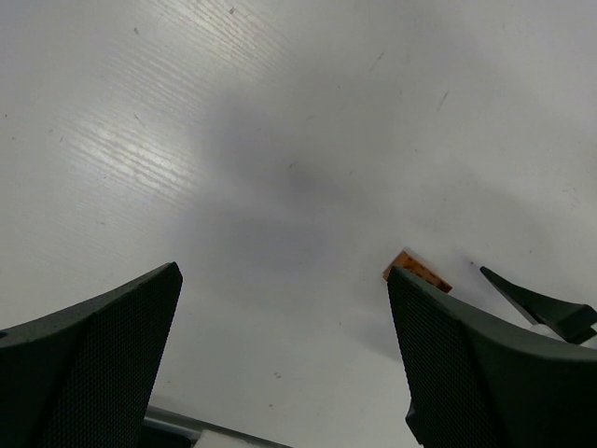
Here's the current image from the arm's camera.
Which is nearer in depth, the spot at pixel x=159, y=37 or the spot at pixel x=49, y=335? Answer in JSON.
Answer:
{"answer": "spot at pixel x=49, y=335"}
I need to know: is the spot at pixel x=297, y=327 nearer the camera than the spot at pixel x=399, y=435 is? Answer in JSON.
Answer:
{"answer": true}
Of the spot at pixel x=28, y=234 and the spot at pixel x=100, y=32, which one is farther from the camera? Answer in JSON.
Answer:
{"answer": "spot at pixel x=28, y=234"}
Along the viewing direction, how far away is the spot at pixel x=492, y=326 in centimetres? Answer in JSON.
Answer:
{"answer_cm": 8.5}
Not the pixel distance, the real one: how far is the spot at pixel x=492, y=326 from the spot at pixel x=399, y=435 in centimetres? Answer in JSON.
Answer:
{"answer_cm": 41.9}
